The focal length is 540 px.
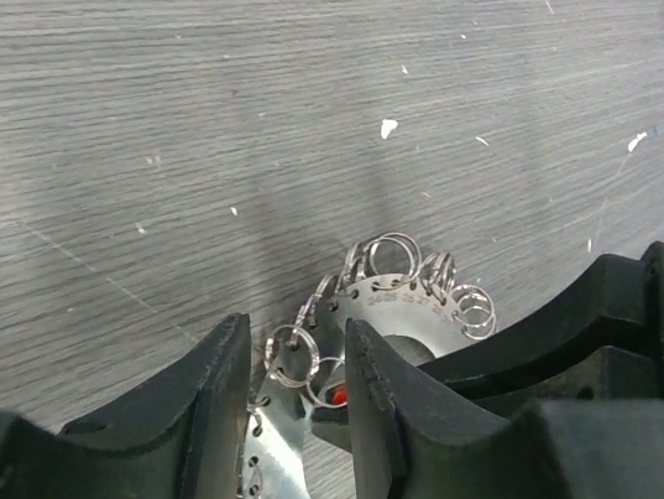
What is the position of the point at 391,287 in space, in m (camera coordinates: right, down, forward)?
(0.025, 0.017, 0.230)

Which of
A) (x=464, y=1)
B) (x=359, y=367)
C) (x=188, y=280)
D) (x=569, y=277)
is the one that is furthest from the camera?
(x=569, y=277)

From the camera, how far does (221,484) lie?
0.305ft

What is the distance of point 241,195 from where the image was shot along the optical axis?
0.633 ft

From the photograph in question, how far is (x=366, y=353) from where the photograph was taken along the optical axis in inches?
4.28

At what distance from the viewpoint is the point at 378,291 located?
22.8cm

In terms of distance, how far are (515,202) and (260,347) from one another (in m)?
0.168

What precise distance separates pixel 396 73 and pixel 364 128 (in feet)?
0.101

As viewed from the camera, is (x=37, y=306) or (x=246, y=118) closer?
(x=37, y=306)

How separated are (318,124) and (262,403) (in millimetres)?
109

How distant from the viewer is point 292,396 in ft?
0.680

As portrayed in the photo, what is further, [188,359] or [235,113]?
[235,113]

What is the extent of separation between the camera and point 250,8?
0.191m

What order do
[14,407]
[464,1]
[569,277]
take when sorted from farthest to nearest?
[569,277] → [464,1] → [14,407]

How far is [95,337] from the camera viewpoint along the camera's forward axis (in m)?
0.164

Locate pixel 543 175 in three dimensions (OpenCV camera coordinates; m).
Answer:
(0.120, -0.042, 0.310)

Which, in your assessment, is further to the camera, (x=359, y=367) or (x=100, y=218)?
(x=100, y=218)

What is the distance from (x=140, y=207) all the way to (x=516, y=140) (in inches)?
8.10

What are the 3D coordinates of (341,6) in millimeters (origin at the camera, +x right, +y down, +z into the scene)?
(4, -97, 216)

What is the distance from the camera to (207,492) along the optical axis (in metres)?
0.078

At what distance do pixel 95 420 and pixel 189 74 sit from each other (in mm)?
135

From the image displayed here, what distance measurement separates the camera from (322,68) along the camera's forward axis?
0.211 metres

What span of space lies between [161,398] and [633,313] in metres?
0.108
